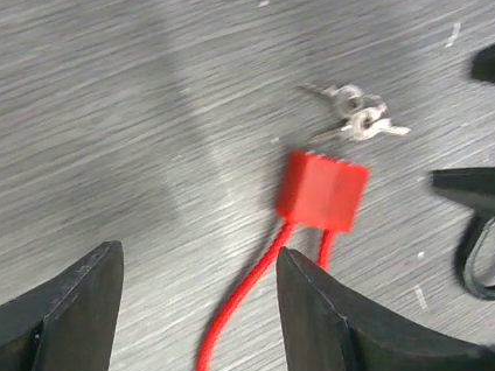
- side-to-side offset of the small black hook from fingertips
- 5.9 in right
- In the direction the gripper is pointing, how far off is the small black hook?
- 2.5 in
